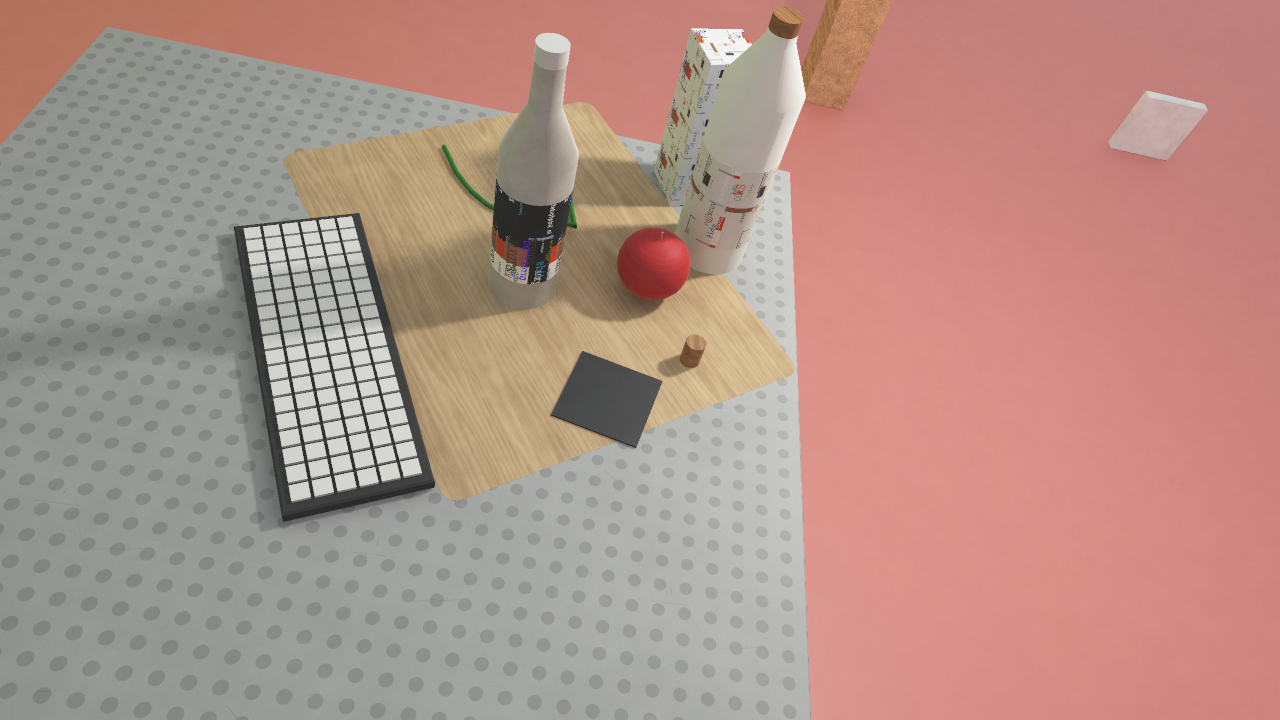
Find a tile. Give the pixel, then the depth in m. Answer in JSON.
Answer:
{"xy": [607, 399], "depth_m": 0.901}

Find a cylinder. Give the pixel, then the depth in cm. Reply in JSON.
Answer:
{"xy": [692, 351], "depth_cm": 93.0}

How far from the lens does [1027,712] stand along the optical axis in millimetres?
1630

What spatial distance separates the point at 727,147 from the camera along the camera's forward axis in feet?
3.003

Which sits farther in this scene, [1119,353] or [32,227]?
[1119,353]

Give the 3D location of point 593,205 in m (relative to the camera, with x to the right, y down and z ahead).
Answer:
(-0.057, -0.190, 1.085)

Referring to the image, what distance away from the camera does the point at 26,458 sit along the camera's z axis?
0.748 meters

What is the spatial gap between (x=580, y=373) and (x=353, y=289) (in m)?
0.251

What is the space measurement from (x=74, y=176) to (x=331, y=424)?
1.461 feet

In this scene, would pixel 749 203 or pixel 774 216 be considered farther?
pixel 774 216

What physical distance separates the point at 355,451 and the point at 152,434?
178 mm

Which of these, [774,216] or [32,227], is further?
[774,216]

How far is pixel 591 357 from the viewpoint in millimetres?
932

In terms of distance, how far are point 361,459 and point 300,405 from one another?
82mm

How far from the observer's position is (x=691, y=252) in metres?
1.034

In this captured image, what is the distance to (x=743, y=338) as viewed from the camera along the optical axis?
39.12 inches

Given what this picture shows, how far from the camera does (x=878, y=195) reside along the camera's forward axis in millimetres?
2532

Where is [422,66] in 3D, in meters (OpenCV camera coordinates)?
(-0.618, -0.834, 2.500)

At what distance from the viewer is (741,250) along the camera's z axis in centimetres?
103.6
